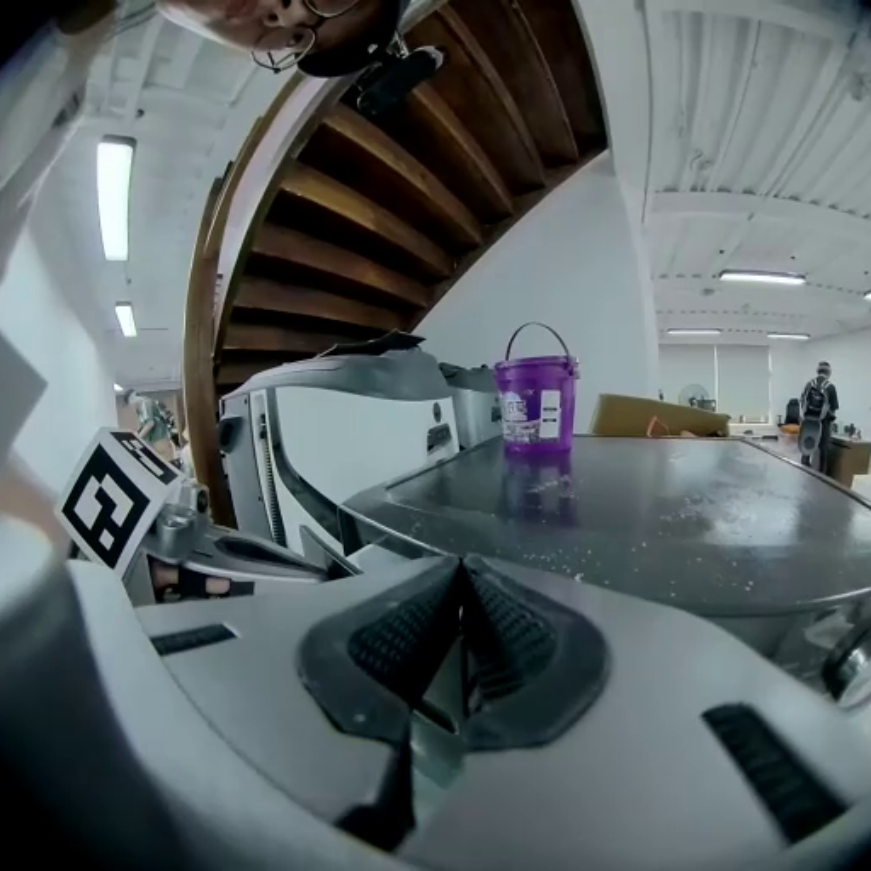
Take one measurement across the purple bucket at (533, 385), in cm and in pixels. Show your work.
Actual size ≈ 13.7 cm
Edge pixels: (499, 387), (574, 387)
Size in the image = 574 - 499 = 75 px
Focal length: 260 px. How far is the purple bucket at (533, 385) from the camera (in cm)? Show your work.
Distance = focal length · actual size / size in the image = 260 · 13.7 / 75 = 47.5 cm
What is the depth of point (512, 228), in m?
1.365
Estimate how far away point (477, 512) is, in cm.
24.1
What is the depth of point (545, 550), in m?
0.172
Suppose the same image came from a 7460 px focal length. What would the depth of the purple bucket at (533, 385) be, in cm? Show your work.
Distance = focal length · actual size / size in the image = 7460 · 13.7 / 75 = 1362.7 cm
